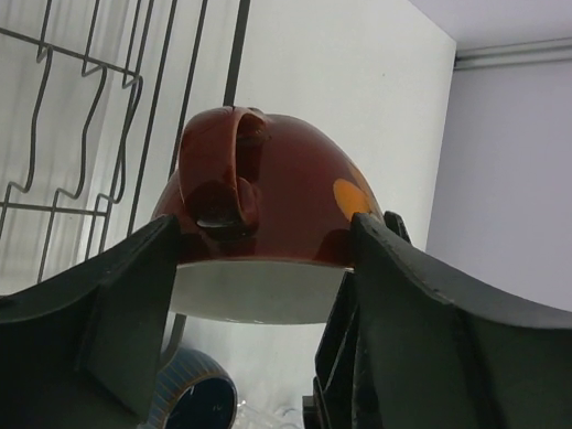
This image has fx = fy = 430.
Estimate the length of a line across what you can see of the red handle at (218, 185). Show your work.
Real span ≈ 4.5 cm
Edges: (215, 236), (224, 108)
Apparent span = √((224 − 215)² + (236 − 108)²) = 128 px
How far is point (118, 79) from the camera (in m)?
0.346
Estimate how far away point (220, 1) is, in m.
0.406
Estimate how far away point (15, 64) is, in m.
0.294
